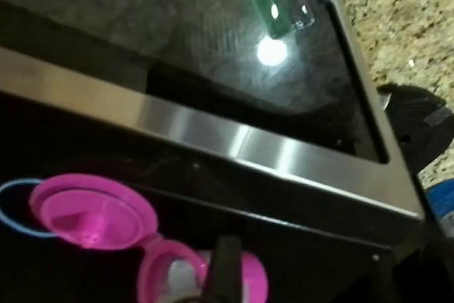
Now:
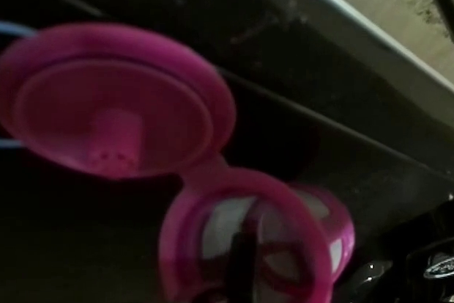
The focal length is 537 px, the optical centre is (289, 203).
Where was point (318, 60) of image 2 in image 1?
[205, 176]
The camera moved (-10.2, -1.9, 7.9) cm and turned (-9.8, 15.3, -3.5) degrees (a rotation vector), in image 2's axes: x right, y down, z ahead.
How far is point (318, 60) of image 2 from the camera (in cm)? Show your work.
In image 1: (205, 176)
Lens distortion: small
Corrected for the turn = (205, 176) rotated by (9.8, -15.3, 3.5) degrees = (48, 65)
Shift in x = 48 - 318 = -270 px
Pixels from centre = 48 - 289 = -241 px
Depth = (focal length · move right - pixels from centre · move ahead) / shift = (537 · (-10.2) - (-241) · 7.9) / (-270) = (-5477.4 - (-1903.9)) / (-270) = -3573.5 / (-270) = 13.2 cm
